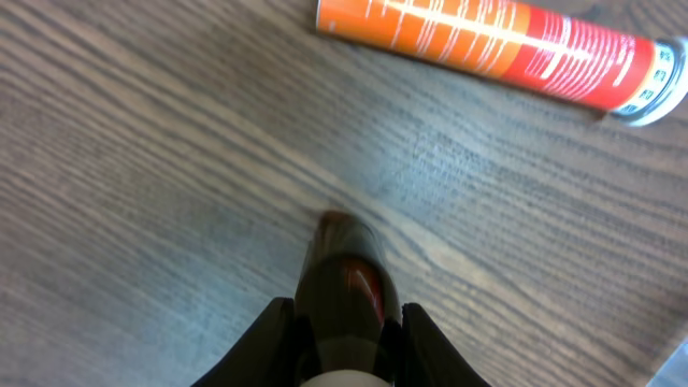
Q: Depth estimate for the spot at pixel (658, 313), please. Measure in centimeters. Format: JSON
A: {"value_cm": 17.6}
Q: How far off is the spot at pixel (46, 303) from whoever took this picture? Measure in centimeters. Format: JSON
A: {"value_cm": 16.1}
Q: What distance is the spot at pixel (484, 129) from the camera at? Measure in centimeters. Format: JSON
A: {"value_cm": 15.7}
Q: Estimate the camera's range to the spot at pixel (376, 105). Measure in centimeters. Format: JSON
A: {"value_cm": 15.3}
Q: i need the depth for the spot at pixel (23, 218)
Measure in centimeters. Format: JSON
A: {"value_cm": 15.4}
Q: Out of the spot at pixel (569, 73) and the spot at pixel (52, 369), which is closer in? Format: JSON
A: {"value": "spot at pixel (569, 73)"}
